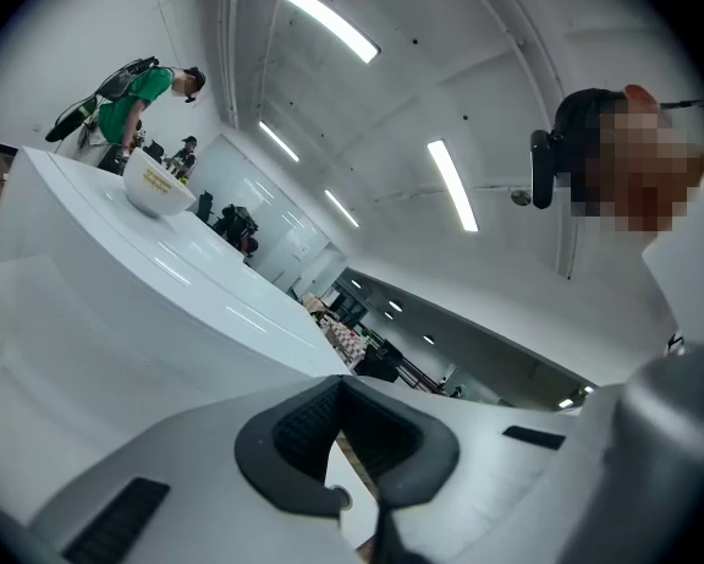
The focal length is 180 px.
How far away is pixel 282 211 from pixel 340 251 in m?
2.102

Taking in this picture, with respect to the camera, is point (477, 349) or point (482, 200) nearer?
point (482, 200)

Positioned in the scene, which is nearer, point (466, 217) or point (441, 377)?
point (466, 217)

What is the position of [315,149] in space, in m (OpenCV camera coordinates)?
(-0.886, -3.427, 4.143)

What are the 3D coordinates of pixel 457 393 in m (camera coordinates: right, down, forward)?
(4.346, 4.469, 6.294)

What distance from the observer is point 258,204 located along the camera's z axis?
4.397m

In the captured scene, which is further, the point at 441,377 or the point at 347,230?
the point at 441,377

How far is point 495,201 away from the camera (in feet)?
7.601

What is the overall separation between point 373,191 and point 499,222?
9.851ft

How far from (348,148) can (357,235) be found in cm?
264.5

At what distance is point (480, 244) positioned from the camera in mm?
3201

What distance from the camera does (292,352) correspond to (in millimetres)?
188

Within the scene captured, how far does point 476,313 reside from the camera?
108.49 inches

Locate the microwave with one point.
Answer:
(135,306)

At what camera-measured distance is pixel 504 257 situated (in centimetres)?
279.9

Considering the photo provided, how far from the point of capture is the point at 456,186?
1.759m

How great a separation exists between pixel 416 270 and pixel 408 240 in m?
1.005

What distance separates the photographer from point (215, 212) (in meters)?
3.863
